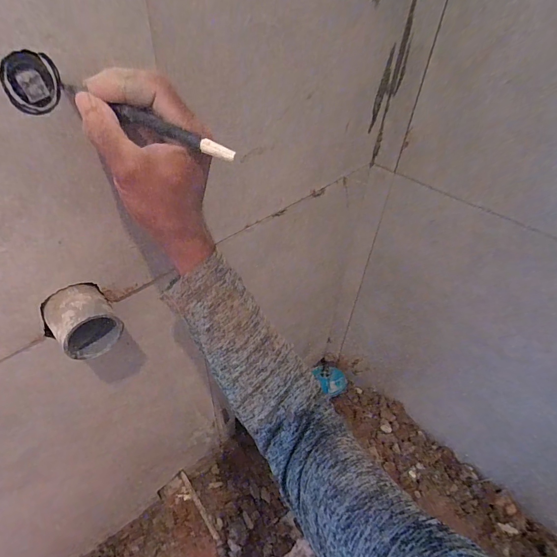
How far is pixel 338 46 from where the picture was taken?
0.445 metres

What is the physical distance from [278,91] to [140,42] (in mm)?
172

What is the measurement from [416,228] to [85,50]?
0.559 m

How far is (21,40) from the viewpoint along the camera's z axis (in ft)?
0.749

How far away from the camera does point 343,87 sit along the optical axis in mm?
490

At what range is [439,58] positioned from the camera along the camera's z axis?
0.519 meters

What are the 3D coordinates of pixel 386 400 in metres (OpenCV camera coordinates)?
(0.279, 0.323, 0.904)

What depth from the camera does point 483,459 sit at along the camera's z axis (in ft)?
2.545

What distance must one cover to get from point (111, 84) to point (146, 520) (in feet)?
2.715

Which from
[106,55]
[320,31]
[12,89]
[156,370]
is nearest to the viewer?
[12,89]

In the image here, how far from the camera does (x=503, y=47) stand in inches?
18.22

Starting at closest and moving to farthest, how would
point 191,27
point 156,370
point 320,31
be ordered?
point 191,27 < point 320,31 < point 156,370

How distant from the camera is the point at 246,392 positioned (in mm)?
330

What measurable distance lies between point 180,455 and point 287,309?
0.377 metres

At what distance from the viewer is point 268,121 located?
42.3 cm

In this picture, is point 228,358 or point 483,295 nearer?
point 228,358

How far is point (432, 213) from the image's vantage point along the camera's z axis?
63.2 cm

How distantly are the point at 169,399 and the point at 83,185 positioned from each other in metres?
0.378

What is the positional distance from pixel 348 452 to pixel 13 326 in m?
0.324

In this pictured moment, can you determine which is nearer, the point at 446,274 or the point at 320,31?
the point at 320,31

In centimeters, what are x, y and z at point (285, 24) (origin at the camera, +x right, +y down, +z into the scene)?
(0.5, -24.5, 37.8)

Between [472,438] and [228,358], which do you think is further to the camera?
[472,438]

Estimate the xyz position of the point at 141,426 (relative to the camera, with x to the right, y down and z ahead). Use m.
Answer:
(-0.222, 0.242, 0.534)
